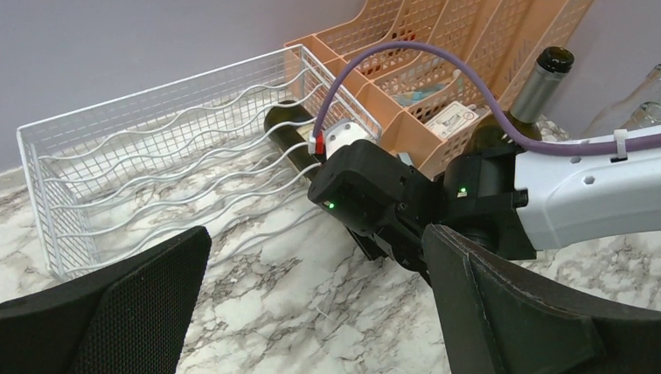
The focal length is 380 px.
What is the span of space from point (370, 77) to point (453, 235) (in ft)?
2.164

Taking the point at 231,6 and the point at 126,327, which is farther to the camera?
the point at 231,6

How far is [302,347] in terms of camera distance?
17.48 inches

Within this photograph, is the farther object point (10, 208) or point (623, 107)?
point (10, 208)

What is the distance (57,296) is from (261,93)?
0.666 meters

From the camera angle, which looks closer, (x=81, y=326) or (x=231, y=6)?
(x=81, y=326)

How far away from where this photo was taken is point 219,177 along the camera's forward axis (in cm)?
58.6

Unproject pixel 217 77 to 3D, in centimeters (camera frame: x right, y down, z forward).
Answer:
(-19.3, -18.7, 64.8)

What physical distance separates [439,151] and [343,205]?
0.293 meters

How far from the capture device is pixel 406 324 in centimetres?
46.6

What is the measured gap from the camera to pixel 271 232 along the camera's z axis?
1.746 feet

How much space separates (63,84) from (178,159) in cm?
18.3

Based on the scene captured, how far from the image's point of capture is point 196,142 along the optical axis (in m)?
0.627

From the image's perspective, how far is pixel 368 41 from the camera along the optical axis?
0.765 meters

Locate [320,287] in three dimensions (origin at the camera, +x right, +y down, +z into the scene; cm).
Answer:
(-1.3, 12.9, 49.0)

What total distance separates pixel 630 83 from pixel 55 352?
814mm

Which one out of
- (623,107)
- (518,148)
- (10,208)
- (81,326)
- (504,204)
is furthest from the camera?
(10,208)

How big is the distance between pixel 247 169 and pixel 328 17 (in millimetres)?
339

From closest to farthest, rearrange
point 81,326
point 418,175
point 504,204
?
point 81,326 < point 504,204 < point 418,175

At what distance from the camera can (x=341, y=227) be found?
0.544 m

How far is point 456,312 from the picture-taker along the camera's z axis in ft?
0.377

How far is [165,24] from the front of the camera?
0.553 metres

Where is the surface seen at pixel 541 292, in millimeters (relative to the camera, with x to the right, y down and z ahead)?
(46, 23, 81)
